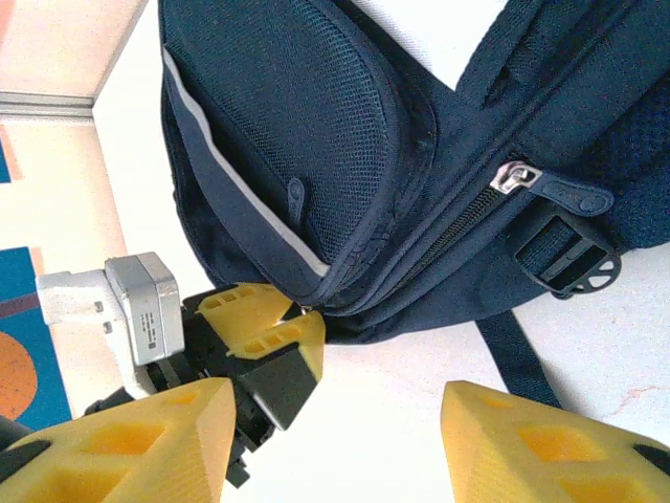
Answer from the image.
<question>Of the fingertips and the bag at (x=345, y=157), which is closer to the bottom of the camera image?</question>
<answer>The fingertips</answer>
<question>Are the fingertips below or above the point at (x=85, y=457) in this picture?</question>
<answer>Above</answer>
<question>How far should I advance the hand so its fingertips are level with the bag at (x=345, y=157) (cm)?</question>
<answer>Approximately 10.5 centimetres</answer>
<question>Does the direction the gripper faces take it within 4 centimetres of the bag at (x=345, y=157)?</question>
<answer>Yes</answer>
